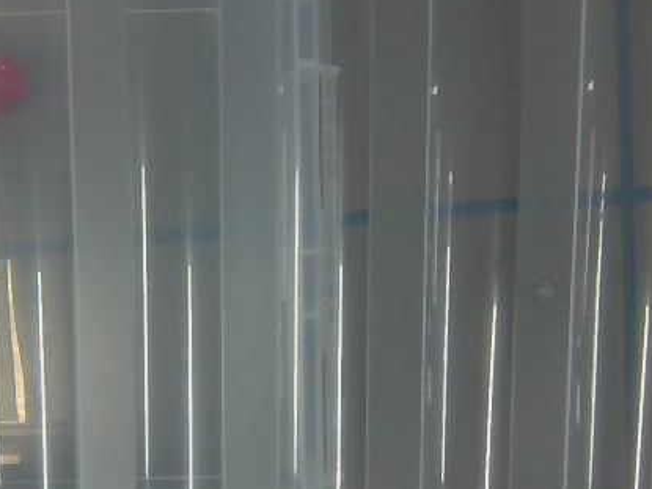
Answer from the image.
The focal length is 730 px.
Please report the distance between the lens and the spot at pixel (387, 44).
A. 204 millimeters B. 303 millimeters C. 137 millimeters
B
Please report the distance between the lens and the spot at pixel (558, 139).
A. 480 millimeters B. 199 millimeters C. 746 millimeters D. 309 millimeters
D
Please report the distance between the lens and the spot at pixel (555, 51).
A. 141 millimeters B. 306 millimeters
B
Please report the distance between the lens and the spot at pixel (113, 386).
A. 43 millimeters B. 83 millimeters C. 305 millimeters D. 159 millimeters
C
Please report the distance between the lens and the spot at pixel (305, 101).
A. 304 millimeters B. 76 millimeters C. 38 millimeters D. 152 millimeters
A
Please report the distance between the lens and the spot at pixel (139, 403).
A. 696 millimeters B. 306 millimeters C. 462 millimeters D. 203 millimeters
B
